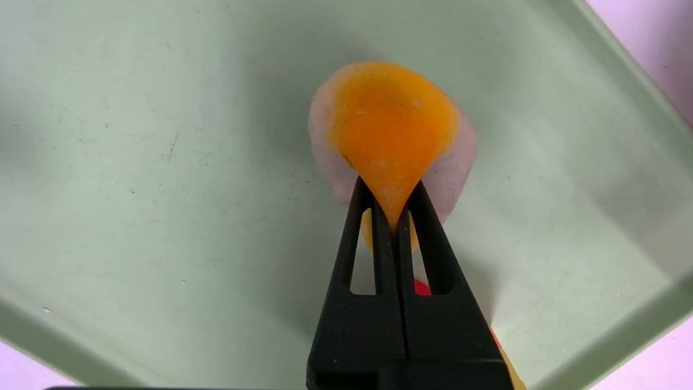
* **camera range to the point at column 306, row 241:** 170 millimeters.
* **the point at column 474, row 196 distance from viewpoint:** 162 millimeters.
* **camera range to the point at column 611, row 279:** 176 millimeters.
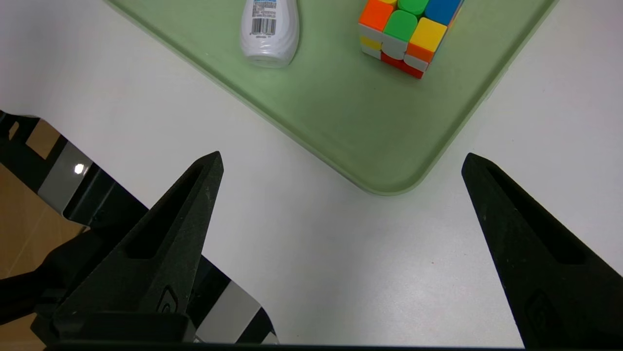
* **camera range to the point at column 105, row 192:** 454 millimeters.
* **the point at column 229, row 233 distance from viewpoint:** 295 millimeters.
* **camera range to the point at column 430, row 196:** 258 millimeters.
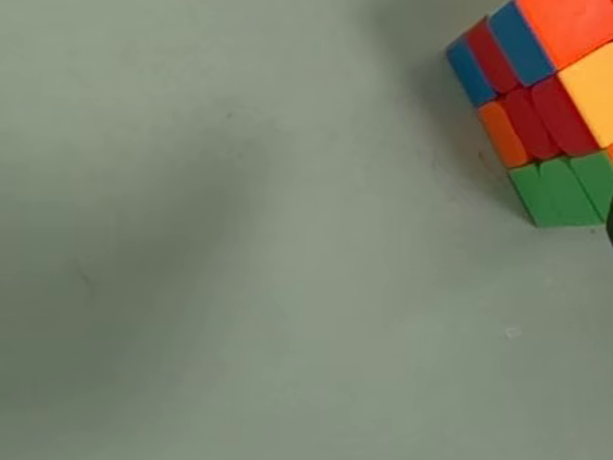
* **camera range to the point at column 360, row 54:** 238 millimeters.
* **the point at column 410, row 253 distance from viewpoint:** 238 millimeters.
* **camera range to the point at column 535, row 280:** 242 millimeters.
